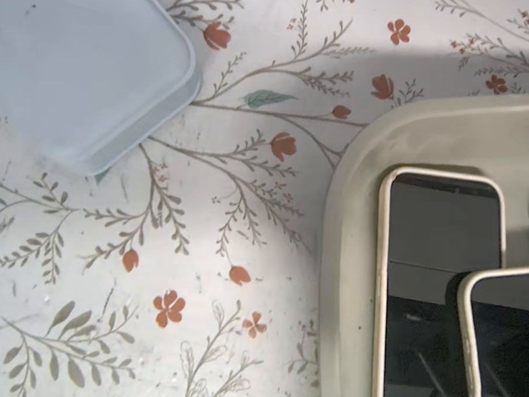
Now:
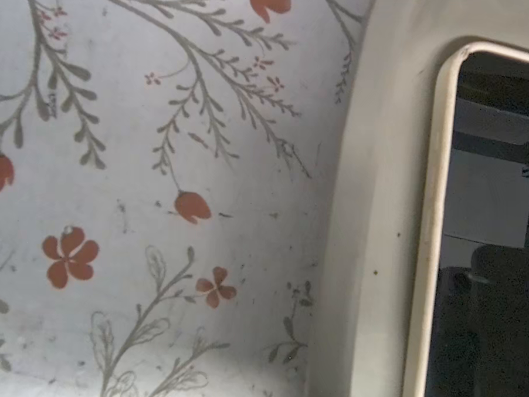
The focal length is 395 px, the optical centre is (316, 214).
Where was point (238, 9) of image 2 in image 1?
[264, 155]
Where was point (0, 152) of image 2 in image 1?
[131, 248]
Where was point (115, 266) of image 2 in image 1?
[194, 313]
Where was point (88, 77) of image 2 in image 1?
[179, 201]
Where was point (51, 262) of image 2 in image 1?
[158, 312]
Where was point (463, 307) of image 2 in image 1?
[409, 333]
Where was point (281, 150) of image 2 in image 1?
[292, 237]
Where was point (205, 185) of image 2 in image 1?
[247, 261]
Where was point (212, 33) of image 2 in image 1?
[250, 170]
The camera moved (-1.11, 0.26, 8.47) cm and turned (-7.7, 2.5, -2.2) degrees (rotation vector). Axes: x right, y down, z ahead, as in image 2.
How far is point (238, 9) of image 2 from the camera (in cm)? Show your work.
In image 1: (264, 155)
Lens distortion: small, but non-square pixels can throw off triangulation
Depth ≈ 13.7 cm
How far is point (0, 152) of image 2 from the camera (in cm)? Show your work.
In image 1: (131, 248)
Lens distortion: small
Without the rotation = (131, 248) rotated by (7.7, -2.5, 2.2) degrees = (110, 187)
Parallax in x = 110 - 0 = 110 px
Pixels from centre = 110 - 316 = -206 px
Depth = (focal length * move right - pixels from centre * move ahead) / parallax = (395 * (-1.11) - (-206) * 8.47) / 110 = (-438.45 - (-1744.82)) / 110 = 1306.37 / 110 = 11.9 cm
